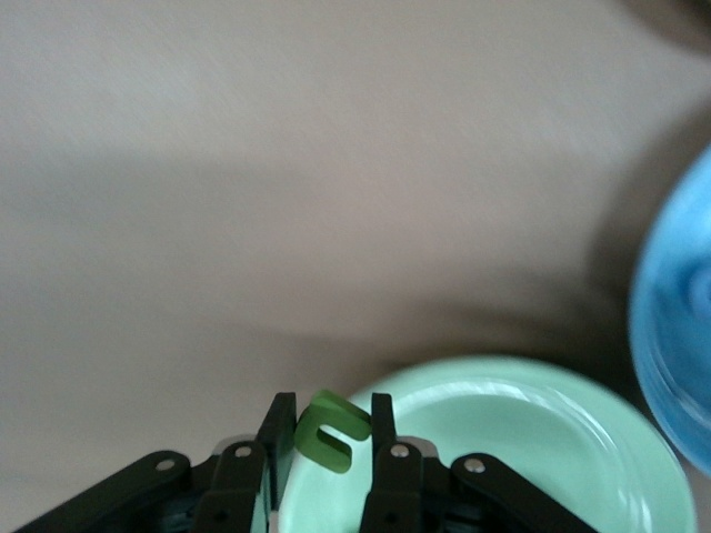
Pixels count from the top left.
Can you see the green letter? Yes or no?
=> Yes.
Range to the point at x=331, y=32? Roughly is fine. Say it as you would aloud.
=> Nineteen centimetres.
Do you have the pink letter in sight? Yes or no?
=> No.
